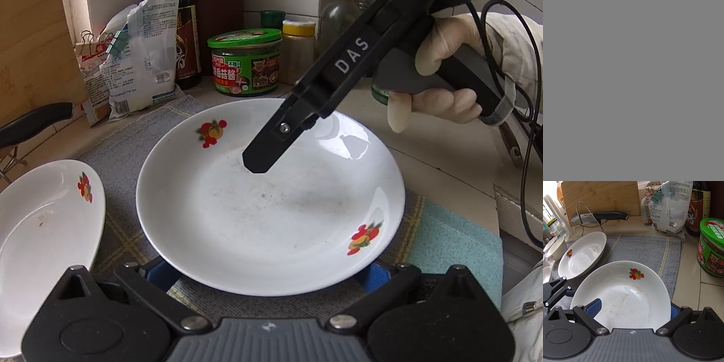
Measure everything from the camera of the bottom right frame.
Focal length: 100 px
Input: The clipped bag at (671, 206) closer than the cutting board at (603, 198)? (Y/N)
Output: Y.
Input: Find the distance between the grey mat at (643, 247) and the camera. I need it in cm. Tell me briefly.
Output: About 24.8 centimetres from the camera.
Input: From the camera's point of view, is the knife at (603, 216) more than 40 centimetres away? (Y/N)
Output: N.
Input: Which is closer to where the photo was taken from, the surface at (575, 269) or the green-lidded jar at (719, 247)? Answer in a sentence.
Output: The closer one is the green-lidded jar at (719, 247).
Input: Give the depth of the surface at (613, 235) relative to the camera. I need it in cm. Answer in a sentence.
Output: The surface at (613, 235) sits about 32.4 centimetres away.
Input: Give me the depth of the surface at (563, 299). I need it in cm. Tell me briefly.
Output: Roughly 23.1 centimetres from the viewpoint.
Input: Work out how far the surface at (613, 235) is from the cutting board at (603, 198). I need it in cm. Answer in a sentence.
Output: They're about 13.6 centimetres apart.
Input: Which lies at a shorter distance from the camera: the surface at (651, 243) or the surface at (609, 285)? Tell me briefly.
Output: Going with the surface at (609, 285).
